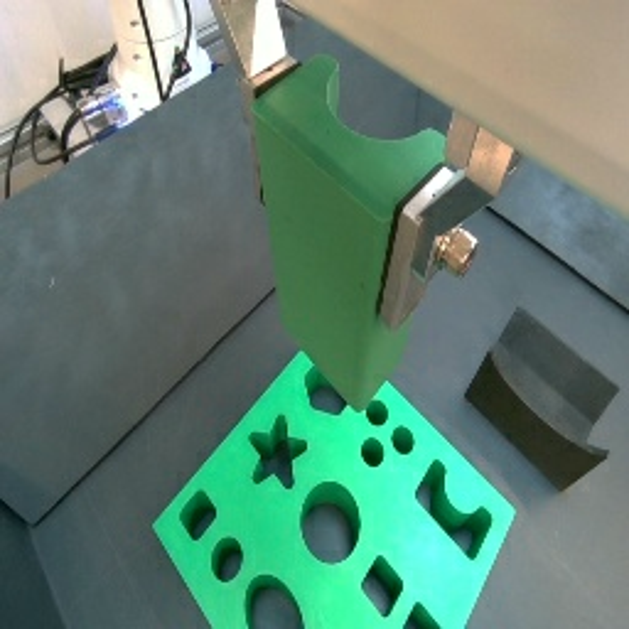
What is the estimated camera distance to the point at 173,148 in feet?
1.181

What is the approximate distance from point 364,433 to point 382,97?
0.379 metres

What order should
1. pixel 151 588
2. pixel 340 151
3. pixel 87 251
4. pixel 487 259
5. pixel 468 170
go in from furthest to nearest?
1. pixel 487 259
2. pixel 151 588
3. pixel 87 251
4. pixel 340 151
5. pixel 468 170

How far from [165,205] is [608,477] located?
0.511m

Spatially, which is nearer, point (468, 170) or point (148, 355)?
point (468, 170)

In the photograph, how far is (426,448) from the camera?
1.225 feet

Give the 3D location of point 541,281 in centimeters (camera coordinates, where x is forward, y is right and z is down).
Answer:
(53.4, 32.8, -3.8)

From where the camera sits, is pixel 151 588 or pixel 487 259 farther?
pixel 487 259

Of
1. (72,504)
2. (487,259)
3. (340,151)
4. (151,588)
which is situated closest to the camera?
(340,151)

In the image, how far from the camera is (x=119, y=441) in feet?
1.379

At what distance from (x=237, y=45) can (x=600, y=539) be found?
1.550ft

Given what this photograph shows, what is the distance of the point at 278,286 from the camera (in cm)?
18.6

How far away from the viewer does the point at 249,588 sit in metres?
0.323

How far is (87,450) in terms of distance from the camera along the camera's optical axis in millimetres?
397

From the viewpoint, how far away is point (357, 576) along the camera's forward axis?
32.2cm

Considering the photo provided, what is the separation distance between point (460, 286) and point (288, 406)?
28.6 centimetres

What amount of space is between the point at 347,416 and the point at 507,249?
0.341 m

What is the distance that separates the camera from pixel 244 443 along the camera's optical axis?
14.72 inches

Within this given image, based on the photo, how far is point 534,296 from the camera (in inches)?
20.55

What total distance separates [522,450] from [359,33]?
1.433 ft

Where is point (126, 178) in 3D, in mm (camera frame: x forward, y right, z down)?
(336, -159, -92)

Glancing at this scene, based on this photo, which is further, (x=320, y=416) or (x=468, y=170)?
(x=320, y=416)

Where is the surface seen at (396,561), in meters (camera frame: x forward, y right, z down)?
(0.328, 0.077, 0.157)
